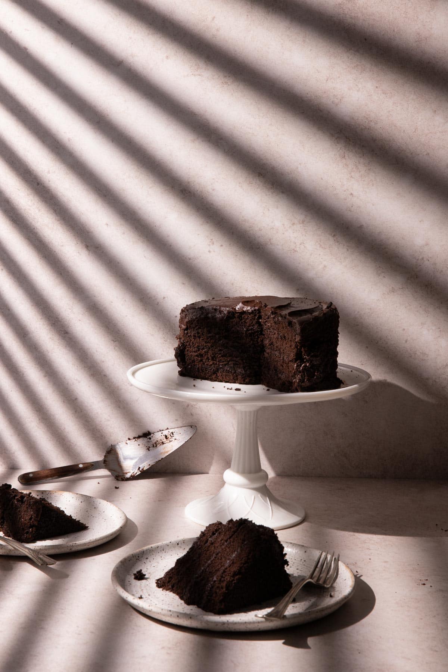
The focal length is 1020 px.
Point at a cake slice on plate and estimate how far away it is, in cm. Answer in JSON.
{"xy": [230, 568], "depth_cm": 86.7}
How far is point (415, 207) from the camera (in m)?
1.133
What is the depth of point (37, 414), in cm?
127.1
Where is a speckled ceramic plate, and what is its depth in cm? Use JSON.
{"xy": [239, 620], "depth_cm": 83.7}
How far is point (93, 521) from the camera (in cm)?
103.7
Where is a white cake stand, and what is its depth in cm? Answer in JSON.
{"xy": [246, 450], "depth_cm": 107.5}
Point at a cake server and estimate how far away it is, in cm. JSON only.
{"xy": [121, 457], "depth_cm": 121.5}
